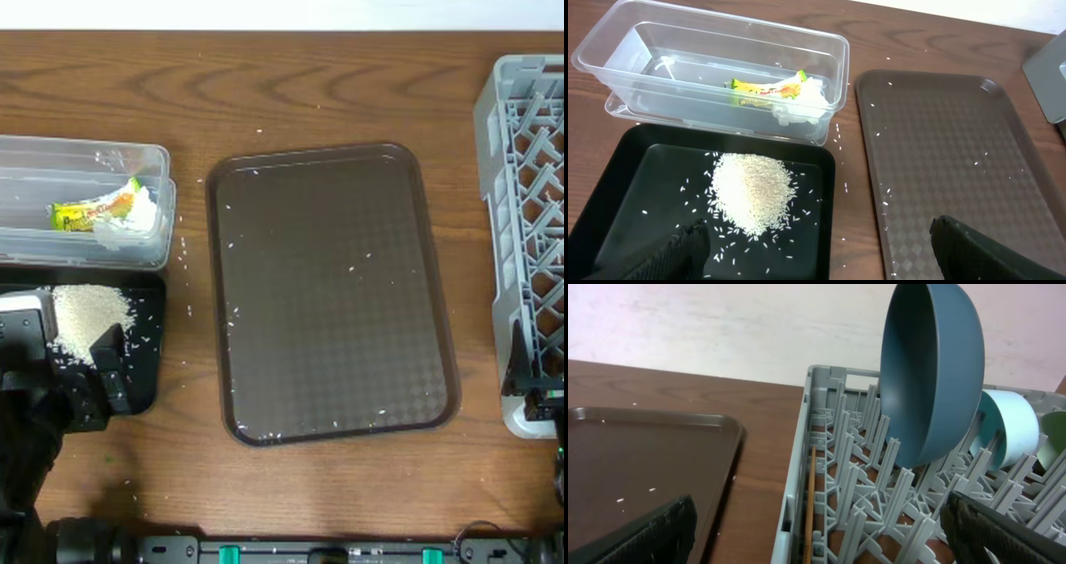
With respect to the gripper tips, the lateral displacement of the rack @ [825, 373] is 0.017m to the right.
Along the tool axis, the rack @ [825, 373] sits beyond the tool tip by 0.389m.
